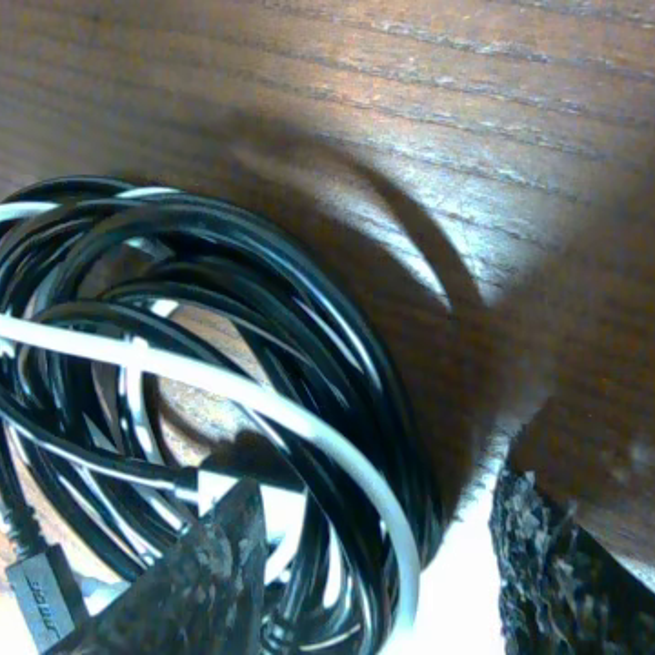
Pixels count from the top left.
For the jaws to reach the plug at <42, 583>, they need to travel 7.5 cm to the left, 4.0 cm down and 2.6 cm forward.
